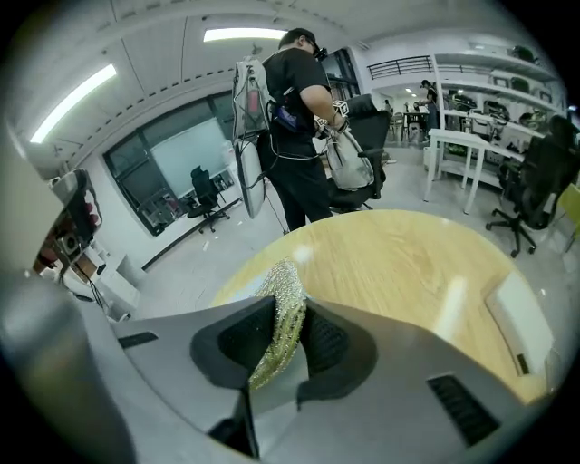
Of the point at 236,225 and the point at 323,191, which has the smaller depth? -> point at 323,191
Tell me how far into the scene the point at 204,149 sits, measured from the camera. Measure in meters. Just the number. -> 2.85
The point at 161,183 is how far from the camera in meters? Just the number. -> 2.46
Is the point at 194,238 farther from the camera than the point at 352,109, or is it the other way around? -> point at 194,238
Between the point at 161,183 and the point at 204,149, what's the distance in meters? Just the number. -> 1.33
